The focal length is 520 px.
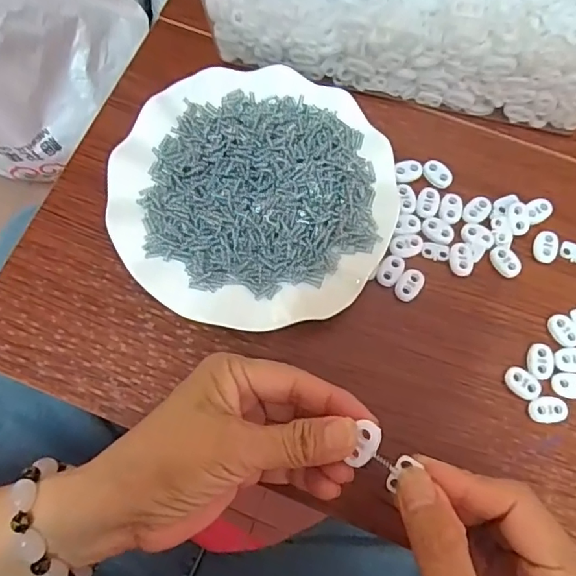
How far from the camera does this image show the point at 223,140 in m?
0.345

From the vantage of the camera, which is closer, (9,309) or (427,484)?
(427,484)

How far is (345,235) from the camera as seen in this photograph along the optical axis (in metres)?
0.332

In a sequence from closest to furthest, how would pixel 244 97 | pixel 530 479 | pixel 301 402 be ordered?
1. pixel 301 402
2. pixel 530 479
3. pixel 244 97

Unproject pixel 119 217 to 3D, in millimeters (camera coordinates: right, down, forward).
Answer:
(-108, -45, 330)

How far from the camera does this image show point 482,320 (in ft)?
1.110

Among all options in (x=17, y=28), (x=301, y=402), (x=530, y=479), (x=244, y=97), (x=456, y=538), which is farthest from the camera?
(x=17, y=28)

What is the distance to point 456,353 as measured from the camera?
32.8 centimetres

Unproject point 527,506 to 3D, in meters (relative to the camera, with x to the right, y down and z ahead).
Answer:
(0.098, 0.090, 0.212)

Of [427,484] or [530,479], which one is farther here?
[530,479]

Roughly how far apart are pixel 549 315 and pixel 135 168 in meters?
0.290

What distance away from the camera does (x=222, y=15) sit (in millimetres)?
351

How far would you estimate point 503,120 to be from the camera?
0.380m

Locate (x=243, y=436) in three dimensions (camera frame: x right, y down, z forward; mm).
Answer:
(-19, 65, 225)

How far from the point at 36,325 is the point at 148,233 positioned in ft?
0.307

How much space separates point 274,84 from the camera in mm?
368

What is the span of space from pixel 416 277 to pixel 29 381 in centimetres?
25.6

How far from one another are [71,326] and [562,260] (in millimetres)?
329

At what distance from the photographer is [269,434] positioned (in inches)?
8.99

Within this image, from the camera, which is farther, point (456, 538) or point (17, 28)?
point (17, 28)

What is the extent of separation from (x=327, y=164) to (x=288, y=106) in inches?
2.15

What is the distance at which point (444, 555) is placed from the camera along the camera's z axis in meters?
0.201

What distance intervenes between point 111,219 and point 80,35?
55.6 centimetres
